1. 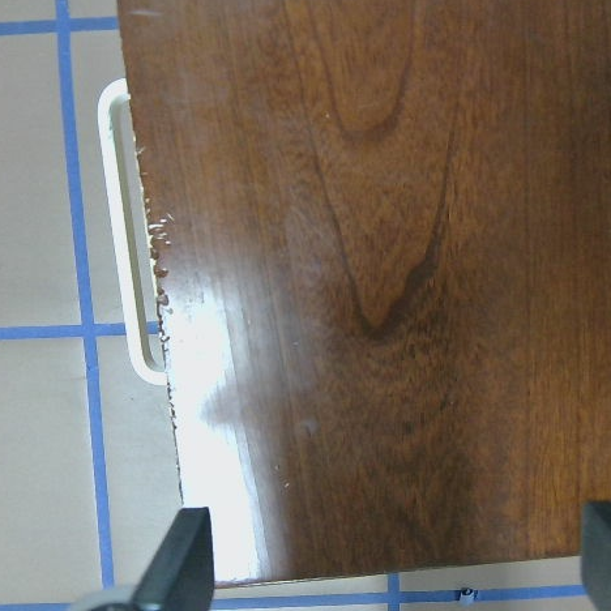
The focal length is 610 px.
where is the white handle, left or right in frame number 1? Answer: left
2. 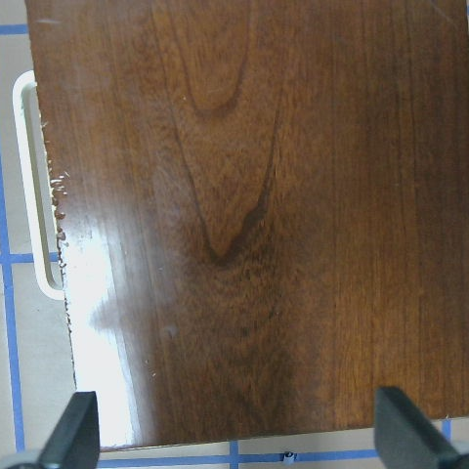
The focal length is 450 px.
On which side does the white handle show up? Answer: left
